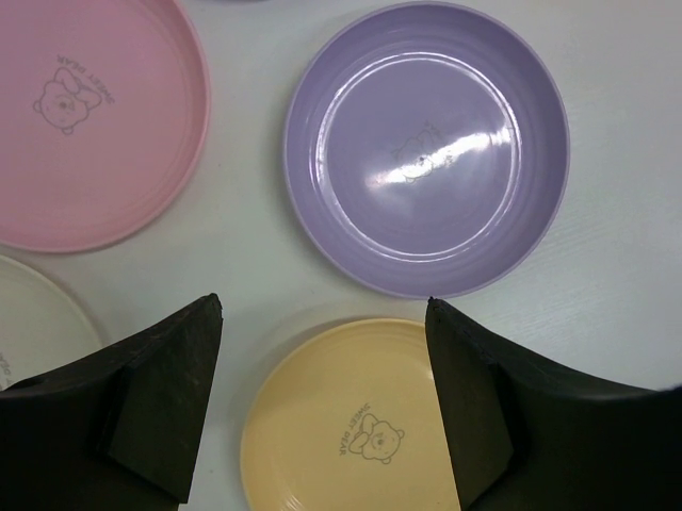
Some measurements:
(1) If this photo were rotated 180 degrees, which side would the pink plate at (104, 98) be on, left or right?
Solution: right
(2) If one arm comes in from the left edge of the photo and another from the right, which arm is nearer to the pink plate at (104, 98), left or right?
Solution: left
